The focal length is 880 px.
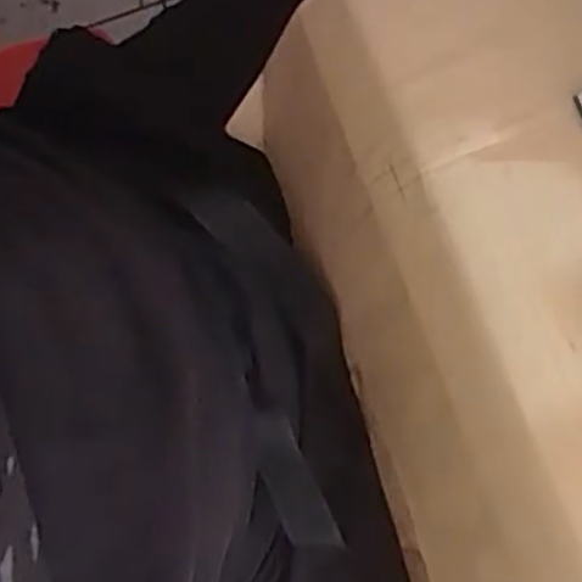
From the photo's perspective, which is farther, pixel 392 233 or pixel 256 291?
pixel 256 291

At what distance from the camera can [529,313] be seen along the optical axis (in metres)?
0.354

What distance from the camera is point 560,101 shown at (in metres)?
0.361

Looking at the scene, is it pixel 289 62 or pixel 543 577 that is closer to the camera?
pixel 543 577

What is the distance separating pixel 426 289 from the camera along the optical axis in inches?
14.89

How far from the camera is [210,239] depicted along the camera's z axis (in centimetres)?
42.9

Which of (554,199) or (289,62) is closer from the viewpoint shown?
(554,199)

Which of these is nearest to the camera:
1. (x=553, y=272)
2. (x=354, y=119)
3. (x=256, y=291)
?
(x=553, y=272)

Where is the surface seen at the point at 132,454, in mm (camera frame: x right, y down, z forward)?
(-59, 60, 343)

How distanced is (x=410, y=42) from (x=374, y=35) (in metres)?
0.017

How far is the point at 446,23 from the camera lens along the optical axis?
14.63 inches

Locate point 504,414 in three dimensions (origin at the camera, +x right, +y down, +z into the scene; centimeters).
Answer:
(8.7, 4.9, 36.2)

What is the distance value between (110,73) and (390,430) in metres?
0.281

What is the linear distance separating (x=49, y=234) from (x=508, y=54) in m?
0.205

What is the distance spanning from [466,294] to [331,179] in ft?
0.311

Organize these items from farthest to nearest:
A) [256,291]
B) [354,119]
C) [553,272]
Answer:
1. [256,291]
2. [354,119]
3. [553,272]

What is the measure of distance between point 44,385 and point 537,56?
23.9 cm

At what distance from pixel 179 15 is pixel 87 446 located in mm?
357

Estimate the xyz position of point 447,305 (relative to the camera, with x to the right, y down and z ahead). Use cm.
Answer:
(6.6, 0.5, 37.1)

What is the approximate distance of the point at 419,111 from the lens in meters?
0.370

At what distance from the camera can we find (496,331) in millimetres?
359

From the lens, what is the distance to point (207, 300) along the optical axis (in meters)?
0.418

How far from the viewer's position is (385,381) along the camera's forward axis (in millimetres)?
445
